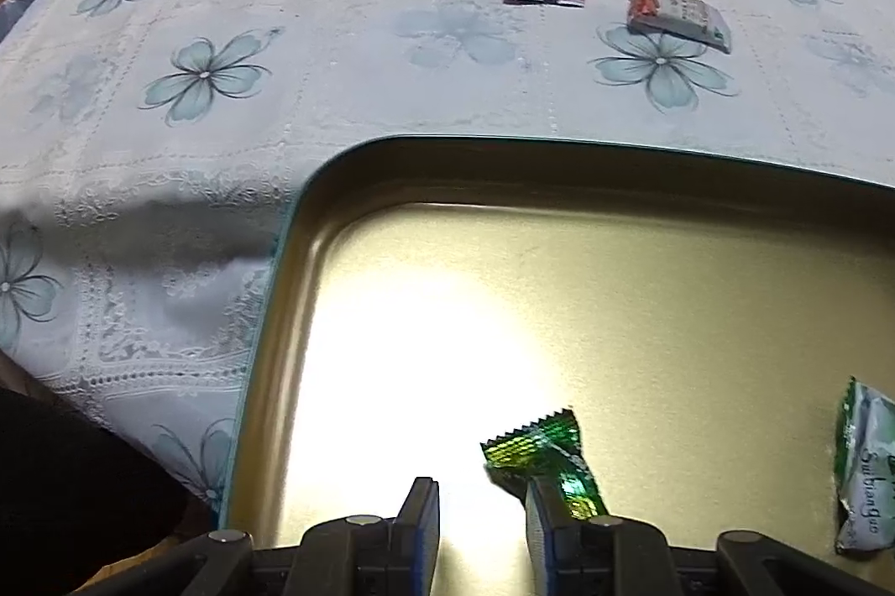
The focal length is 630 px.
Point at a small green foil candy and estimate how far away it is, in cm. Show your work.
Pixel: (549, 448)
Endpoints: (505, 488), (584, 461)
Apparent size = sqrt((584 - 505)^2 + (488 - 461)^2) = 83 px
Physical size ≈ 2.7 cm
Depth = focal length * physical size / apparent size = 630 * 2.7 / 83 = 20.5 cm
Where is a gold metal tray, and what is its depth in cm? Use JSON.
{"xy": [460, 289], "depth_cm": 23.2}
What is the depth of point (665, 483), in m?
0.201
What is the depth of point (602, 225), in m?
0.245
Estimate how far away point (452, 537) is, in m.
0.193
